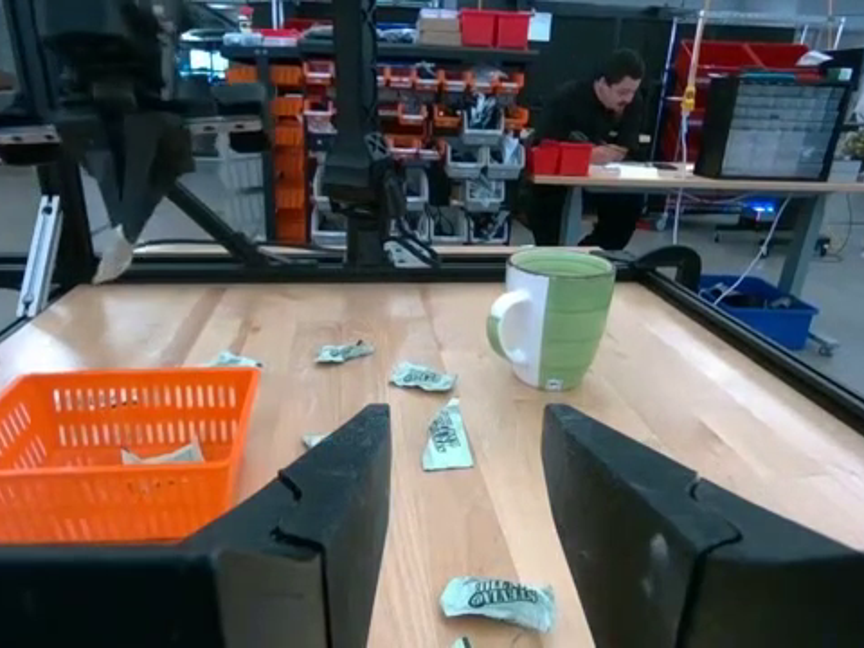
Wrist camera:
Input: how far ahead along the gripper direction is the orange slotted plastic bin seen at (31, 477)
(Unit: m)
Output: ~0.140 m
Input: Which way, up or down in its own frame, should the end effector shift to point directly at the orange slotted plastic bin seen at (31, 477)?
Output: Down
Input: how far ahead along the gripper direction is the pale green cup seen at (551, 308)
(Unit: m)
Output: ~0.334 m
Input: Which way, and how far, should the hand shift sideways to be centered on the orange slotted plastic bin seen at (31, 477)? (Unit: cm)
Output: 19.3 cm to the left
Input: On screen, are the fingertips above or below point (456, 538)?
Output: Above
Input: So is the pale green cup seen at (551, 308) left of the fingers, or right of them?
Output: Right
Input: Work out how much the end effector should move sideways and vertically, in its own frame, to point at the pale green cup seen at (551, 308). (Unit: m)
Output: 0.100 m to the right, 0.087 m down
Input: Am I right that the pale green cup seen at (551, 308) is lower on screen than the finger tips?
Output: No
